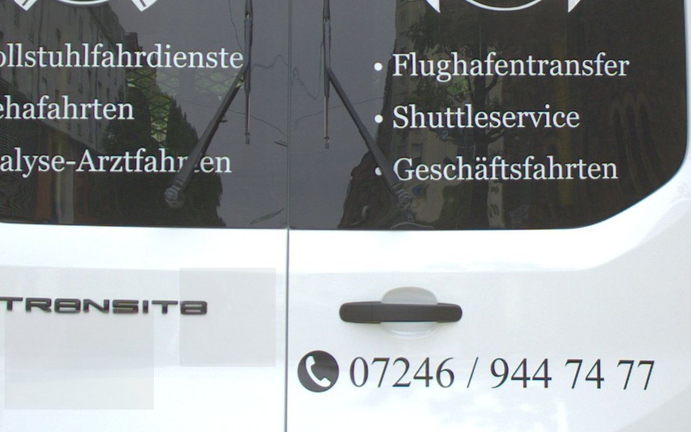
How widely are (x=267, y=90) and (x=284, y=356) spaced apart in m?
0.51

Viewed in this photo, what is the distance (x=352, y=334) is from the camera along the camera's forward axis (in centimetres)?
379

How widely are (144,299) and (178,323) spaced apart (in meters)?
0.08

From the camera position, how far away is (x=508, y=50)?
379 centimetres

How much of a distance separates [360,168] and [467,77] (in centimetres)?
32

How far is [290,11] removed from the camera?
380 centimetres

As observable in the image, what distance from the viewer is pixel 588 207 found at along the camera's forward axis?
3868 millimetres

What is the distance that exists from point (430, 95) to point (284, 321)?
0.52 metres

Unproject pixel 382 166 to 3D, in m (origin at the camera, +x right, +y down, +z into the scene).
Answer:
(0.07, -0.10, 3.82)

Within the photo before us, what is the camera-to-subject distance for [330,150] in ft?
12.1

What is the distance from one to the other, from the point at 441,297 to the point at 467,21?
535 mm

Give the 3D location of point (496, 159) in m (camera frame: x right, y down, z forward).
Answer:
(0.30, -0.11, 3.82)

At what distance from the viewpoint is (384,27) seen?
12.4 feet

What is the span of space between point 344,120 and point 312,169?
0.15 metres

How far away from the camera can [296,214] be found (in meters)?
3.83

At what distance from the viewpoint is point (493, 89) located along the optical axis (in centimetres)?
377

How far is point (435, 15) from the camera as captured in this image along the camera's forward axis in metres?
3.83

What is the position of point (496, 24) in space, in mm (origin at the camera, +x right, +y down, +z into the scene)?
(299, -378, 3871)
